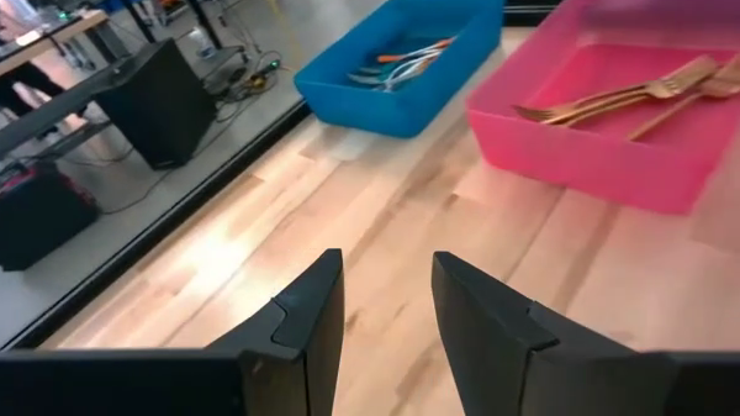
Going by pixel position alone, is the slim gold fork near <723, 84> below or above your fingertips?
above
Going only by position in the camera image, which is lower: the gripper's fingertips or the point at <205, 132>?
the gripper's fingertips
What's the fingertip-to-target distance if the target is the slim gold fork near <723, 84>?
~41.6 cm
